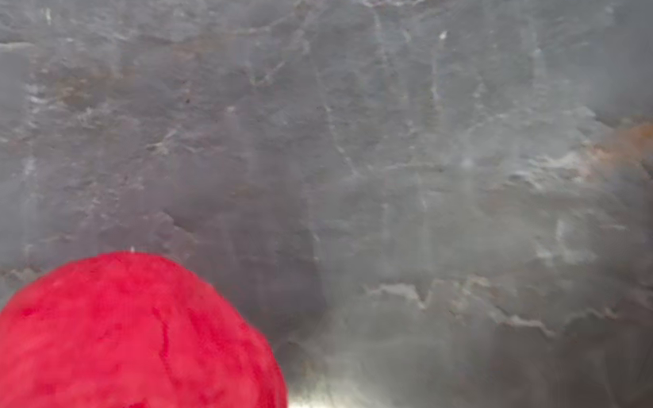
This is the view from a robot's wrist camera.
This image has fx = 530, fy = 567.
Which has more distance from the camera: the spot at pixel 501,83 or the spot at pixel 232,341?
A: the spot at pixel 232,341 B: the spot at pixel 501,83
B

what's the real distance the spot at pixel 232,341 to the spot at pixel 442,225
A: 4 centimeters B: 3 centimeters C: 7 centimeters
C

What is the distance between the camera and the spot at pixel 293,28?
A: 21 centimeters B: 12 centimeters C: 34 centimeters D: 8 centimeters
B

